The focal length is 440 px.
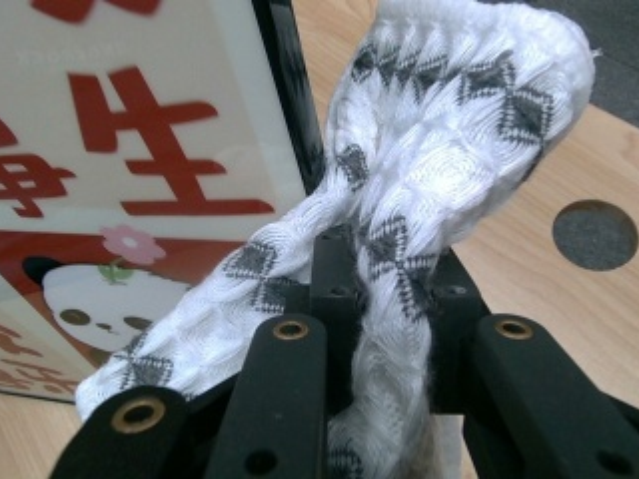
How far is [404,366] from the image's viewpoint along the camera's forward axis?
0.08 m

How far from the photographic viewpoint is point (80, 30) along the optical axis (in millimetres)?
90

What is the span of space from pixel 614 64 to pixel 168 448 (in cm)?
132.9

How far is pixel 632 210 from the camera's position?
0.27 meters

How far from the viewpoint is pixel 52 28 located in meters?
0.09

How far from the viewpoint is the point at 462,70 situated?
8.4cm

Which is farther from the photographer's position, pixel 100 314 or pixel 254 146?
pixel 100 314

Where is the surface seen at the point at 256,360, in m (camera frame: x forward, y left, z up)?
(0.065, 0.009, -0.018)

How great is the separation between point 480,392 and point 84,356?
22.4 centimetres

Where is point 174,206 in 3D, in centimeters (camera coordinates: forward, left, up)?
(12.8, 4.2, 1.0)

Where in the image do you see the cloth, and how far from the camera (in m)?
[448,110], 0.083 m

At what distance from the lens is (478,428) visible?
73 mm

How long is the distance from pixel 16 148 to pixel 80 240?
3.8cm

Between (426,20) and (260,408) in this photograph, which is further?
(426,20)

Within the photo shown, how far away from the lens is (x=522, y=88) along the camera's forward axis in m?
0.08

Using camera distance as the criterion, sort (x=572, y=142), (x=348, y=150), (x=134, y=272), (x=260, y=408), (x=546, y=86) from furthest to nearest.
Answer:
(x=572, y=142), (x=134, y=272), (x=348, y=150), (x=546, y=86), (x=260, y=408)

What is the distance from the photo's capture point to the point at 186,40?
88mm

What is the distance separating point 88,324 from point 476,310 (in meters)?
0.18
